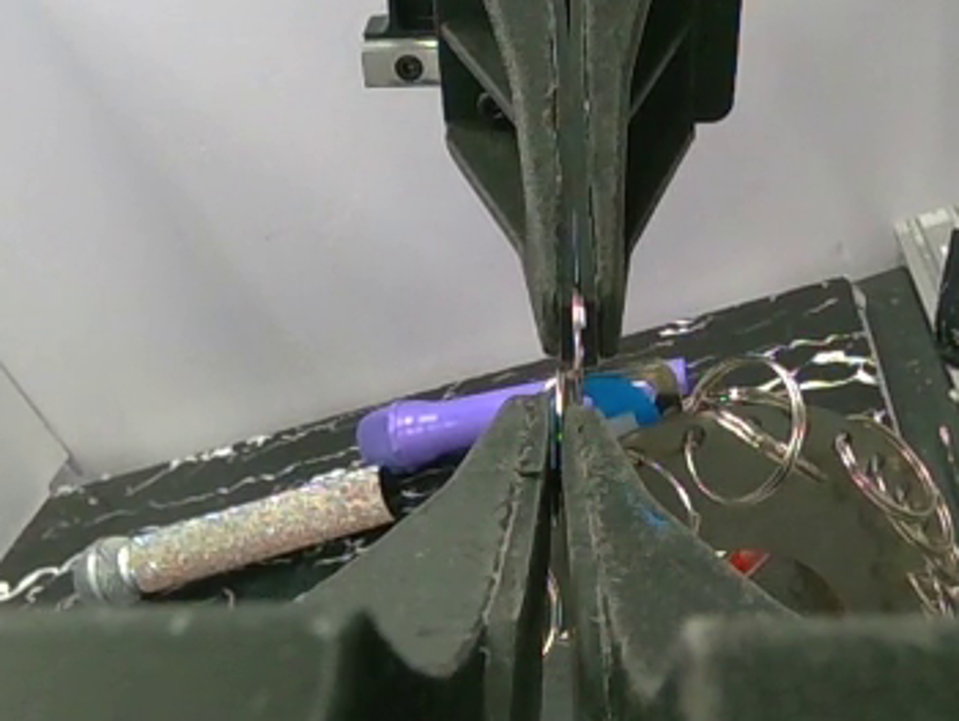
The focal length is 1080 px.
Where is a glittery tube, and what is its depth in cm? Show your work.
Pixel: (335, 505)
Edge pixels: (77, 582), (379, 492)
Size in pixels = sqrt((379 - 77)**2 + (582 - 492)**2) = 315 px
Physical size ~ 21.8 cm
Distance from the camera = focal length * physical size / size in pixels = 1080 * 21.8 / 315 = 74.7 cm
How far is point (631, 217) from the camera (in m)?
0.194
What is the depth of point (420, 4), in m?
0.227
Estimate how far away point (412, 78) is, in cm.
22.8
